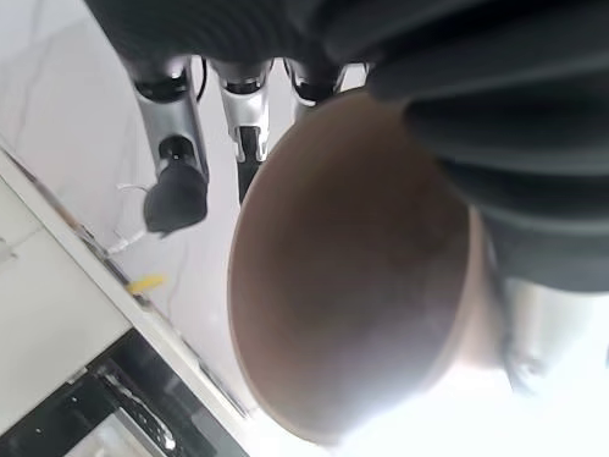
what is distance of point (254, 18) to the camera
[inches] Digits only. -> 2.8
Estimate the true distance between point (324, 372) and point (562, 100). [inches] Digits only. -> 3.7
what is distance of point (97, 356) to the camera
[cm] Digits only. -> 119.7
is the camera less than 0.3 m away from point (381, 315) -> Yes.
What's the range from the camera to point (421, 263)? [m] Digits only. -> 0.139
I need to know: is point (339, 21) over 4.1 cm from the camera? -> Yes.
